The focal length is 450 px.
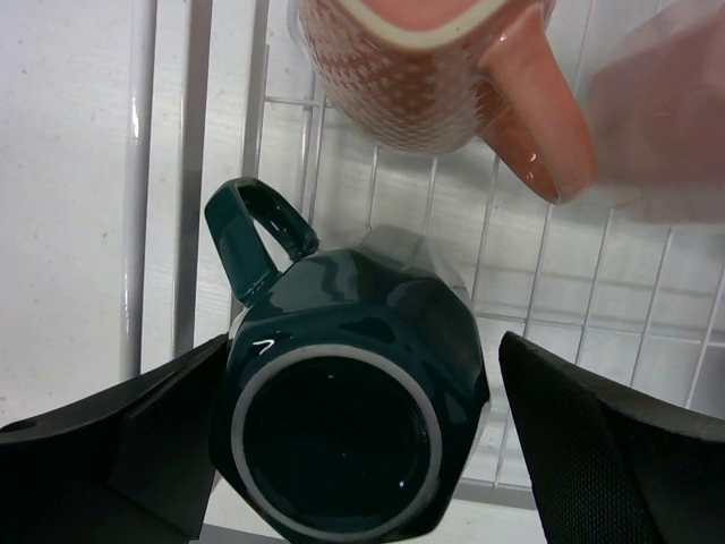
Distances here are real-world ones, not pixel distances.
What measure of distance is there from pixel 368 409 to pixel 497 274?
167mm

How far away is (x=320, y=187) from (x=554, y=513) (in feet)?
0.62

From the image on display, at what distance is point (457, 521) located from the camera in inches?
10.87

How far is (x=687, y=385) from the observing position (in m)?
0.24

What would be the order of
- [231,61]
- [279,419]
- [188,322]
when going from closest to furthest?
[279,419], [231,61], [188,322]

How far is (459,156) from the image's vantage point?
233mm

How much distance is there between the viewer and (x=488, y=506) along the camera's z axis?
0.27 meters

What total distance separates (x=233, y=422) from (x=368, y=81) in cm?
8.6

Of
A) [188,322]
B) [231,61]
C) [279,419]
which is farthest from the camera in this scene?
[188,322]

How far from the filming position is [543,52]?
0.327ft

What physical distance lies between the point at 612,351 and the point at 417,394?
20.0cm

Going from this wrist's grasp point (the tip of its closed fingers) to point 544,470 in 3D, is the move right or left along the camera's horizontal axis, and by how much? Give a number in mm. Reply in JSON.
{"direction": "right", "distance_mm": 43}

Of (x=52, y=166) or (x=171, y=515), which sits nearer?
(x=171, y=515)

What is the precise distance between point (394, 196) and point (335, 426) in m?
0.16

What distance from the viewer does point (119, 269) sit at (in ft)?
0.86

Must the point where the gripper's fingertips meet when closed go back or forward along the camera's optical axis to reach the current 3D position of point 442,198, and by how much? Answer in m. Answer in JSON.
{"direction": "forward", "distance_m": 0.088}

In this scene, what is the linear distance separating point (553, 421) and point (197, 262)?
0.21 meters

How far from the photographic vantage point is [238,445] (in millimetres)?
96

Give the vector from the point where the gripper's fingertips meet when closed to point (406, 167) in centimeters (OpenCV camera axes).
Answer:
(2.0, -7.7, 8.6)

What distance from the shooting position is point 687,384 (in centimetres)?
24.5

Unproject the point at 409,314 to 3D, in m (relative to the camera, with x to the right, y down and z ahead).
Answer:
(0.008, 0.008, 0.098)

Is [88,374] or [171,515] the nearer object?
[171,515]

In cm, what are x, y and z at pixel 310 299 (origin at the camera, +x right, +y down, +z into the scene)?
(-1.4, 0.5, 10.1)

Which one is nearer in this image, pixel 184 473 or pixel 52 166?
pixel 184 473

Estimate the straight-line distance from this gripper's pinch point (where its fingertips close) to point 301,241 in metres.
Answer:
0.04

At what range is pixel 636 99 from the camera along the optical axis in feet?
0.44

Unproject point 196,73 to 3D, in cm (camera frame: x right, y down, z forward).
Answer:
(-9.4, -11.0, 23.6)
